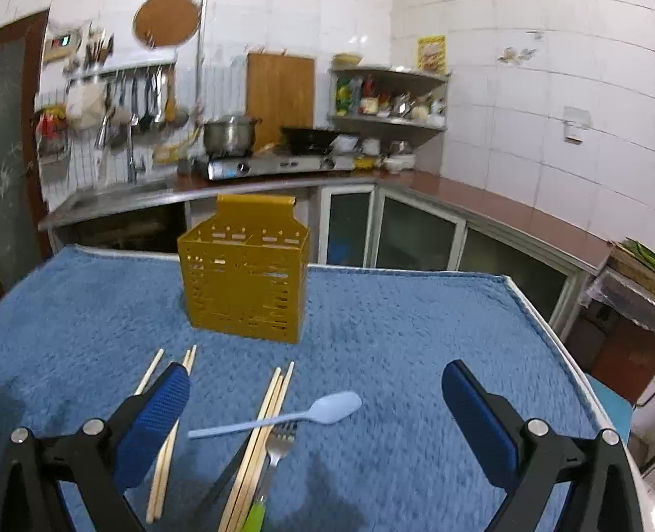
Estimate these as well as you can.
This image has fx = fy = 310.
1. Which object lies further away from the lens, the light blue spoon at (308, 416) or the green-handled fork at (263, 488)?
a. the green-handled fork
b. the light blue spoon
b
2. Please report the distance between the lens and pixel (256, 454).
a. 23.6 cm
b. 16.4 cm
a
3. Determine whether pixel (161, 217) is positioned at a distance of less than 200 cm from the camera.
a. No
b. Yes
b
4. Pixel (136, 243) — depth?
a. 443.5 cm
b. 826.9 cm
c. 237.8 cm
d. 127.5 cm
d
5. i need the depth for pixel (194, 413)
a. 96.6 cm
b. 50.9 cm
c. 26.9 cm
c
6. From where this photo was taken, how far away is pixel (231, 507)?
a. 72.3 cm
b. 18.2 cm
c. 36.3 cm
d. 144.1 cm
b
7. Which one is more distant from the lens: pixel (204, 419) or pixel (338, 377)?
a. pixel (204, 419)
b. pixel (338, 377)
b
